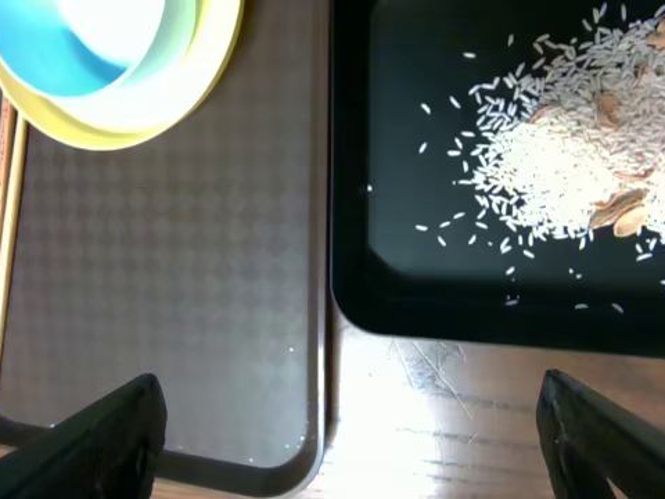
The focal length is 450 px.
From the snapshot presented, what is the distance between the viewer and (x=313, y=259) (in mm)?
265

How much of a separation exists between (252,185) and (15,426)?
0.275 m

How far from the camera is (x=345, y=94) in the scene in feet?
0.793

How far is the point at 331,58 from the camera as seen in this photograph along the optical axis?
0.235m

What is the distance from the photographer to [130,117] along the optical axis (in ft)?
0.936

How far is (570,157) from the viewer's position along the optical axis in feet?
0.721

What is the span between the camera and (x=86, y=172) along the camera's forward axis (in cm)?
30.3

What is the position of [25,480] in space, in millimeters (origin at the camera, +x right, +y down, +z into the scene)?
(-40, 30, 58)

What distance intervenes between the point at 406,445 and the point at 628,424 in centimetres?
22.0

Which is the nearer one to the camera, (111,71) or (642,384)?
(642,384)

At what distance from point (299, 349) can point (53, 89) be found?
0.690ft

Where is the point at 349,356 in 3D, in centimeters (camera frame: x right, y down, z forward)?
(1.1, 6.5, 27.1)

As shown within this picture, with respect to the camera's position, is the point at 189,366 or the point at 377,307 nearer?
the point at 377,307

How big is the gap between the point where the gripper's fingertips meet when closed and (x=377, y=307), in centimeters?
15.9

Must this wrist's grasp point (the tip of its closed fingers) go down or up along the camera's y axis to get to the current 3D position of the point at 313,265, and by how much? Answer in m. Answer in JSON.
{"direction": "up", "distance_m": 0.025}

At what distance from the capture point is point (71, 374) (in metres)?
0.330

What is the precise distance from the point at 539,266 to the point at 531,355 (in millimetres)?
50

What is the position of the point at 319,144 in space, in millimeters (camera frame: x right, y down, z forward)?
(-7, -59, 255)

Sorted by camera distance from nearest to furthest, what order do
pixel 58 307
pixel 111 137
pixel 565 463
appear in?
pixel 565 463 < pixel 111 137 < pixel 58 307

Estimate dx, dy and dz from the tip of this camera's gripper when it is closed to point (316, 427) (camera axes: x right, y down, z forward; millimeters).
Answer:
(-11, 74, 180)

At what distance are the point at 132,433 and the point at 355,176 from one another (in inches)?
7.42

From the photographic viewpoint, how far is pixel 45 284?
326 millimetres

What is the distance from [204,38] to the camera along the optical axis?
0.855 ft

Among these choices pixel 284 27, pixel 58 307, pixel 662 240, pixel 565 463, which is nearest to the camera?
pixel 565 463

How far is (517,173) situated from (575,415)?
172mm

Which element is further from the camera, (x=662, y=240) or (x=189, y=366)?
(x=189, y=366)

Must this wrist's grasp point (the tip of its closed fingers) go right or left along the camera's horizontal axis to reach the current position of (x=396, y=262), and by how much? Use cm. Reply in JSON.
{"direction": "right", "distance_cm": 3.5}
